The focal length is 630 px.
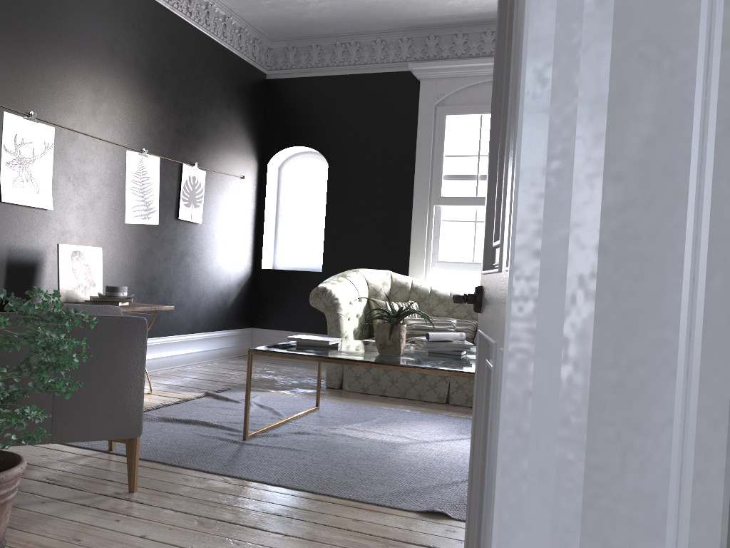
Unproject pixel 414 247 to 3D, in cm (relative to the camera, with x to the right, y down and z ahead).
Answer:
(56, -44, 714)

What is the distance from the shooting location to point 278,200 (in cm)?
822

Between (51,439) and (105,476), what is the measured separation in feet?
1.56

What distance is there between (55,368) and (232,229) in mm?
5225

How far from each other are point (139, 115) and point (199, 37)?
1.34 meters

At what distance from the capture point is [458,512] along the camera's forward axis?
9.31ft

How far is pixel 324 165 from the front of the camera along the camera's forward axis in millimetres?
8049

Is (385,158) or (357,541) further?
(385,158)

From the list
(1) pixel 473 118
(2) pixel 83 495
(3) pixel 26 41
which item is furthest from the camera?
(1) pixel 473 118

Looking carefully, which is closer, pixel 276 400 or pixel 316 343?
pixel 316 343

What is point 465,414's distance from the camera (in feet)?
16.4

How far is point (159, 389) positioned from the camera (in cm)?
532

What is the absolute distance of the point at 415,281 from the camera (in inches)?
262

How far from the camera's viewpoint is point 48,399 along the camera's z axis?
2662 mm

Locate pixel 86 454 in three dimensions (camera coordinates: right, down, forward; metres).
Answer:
(-1.49, 0.90, 3.39)

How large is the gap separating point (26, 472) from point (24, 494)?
13.2 inches

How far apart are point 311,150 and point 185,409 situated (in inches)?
172

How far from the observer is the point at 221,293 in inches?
287

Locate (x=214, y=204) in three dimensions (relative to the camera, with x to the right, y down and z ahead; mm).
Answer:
(-1682, -916, 7050)

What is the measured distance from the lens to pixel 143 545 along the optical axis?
91.9 inches

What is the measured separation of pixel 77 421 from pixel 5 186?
2.63m

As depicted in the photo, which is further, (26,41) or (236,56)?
(236,56)

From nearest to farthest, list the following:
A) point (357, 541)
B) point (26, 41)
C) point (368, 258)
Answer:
point (357, 541) < point (26, 41) < point (368, 258)
